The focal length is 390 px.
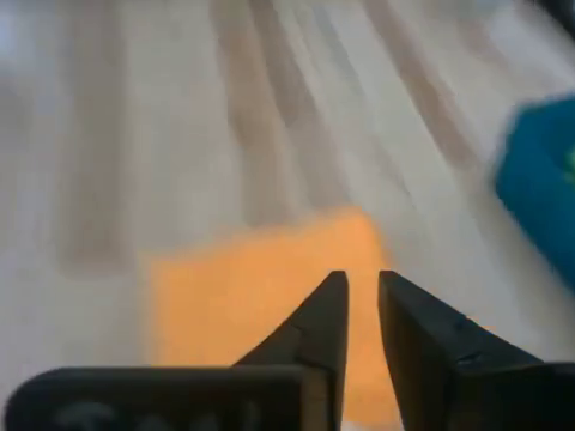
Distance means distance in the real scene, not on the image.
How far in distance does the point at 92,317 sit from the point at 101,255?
0.05m

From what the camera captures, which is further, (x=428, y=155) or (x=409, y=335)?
(x=428, y=155)

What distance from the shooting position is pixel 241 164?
340 millimetres

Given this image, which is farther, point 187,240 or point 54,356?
point 187,240

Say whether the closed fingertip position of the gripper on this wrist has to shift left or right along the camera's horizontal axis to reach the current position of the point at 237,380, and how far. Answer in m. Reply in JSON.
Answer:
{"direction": "left", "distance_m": 0.026}

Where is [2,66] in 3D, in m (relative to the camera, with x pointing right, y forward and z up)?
(-0.291, 0.428, 0.153)

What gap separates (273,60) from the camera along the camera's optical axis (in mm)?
426

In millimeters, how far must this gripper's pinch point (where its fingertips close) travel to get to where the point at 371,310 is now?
161

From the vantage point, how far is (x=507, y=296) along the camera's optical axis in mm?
260

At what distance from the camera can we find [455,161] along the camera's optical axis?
335 mm

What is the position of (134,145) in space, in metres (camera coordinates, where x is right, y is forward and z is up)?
(-0.134, 0.357, 0.062)

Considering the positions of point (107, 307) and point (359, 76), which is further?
point (359, 76)

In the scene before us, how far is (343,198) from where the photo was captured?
31.6 centimetres

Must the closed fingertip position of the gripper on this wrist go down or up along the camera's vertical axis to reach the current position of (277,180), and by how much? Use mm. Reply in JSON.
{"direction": "up", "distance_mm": 49}

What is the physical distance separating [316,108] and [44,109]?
0.844 feet

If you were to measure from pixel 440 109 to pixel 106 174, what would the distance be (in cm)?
31.3

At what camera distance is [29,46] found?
0.45 meters

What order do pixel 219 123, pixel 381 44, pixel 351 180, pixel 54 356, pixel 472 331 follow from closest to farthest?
pixel 472 331 < pixel 54 356 < pixel 351 180 < pixel 219 123 < pixel 381 44

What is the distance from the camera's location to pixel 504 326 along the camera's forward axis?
0.25m

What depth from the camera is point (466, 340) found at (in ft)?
0.21

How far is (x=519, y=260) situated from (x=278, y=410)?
29.9 cm

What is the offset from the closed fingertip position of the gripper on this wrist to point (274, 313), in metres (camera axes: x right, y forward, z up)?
(-0.029, 0.154, -0.046)

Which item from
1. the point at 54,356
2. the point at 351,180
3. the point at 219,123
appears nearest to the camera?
the point at 54,356

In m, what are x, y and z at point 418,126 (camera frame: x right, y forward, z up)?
(0.126, 0.362, 0.085)

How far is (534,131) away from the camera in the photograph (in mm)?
276

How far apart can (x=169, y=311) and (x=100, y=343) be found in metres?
0.04

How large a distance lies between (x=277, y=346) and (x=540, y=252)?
29.3cm
